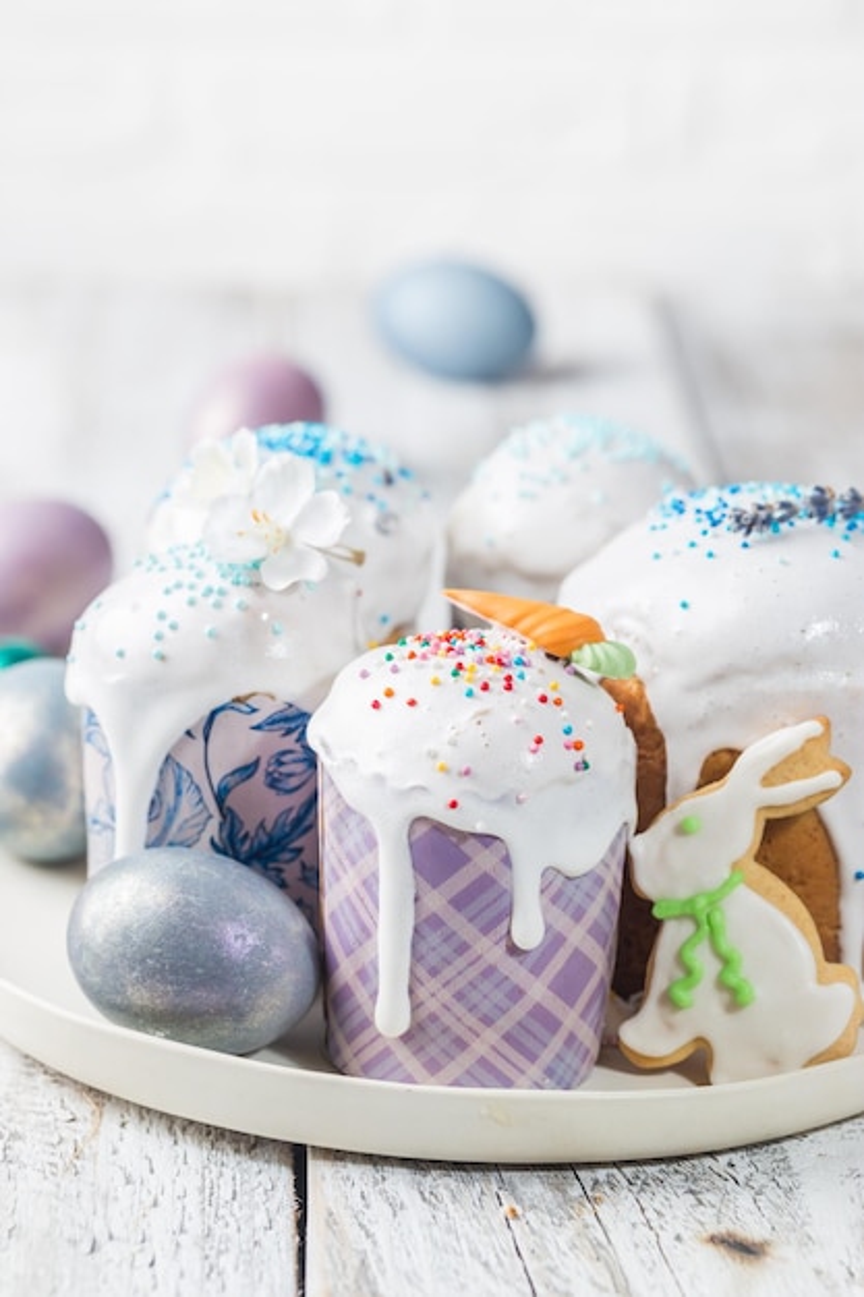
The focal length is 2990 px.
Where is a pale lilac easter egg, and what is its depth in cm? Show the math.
Position in the image: (255, 398)
Edge pixels: (193, 413), (315, 382)
Size in pixels = √((315 - 193)² + (413 - 382)²) = 126 px
Real size ≈ 4.5 cm
Depth = focal length × real size / size in pixels = 2990 × 4.5 / 126 = 106.8 cm
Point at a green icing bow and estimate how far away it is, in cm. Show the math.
Position in the image: (711, 933)
Edge pixels: (701, 891), (740, 1007)
Size in pixels = √((740 - 701)² + (1007 - 891)²) = 122 px
Real size ≈ 2.8 cm
Depth = focal length × real size / size in pixels = 2990 × 2.8 / 122 = 68.6 cm
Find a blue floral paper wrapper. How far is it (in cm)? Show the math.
Position in the image: (226, 794)
Edge pixels: (85, 775), (315, 806)
Size in pixels = √((315 - 85)² + (806 - 775)²) = 232 px
Real size ≈ 5.6 cm
Depth = focal length × real size / size in pixels = 2990 × 5.6 / 232 = 72.2 cm
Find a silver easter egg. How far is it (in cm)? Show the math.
Position in the image: (193, 949)
Edge pixels: (73, 910), (315, 991)
Size in pixels = √((315 - 73)² + (991 - 910)²) = 255 px
Real size ≈ 5.7 cm
Depth = focal length × real size / size in pixels = 2990 × 5.7 / 255 = 66.8 cm
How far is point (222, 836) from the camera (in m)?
0.721
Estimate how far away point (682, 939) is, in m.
0.678
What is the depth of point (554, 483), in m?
0.825
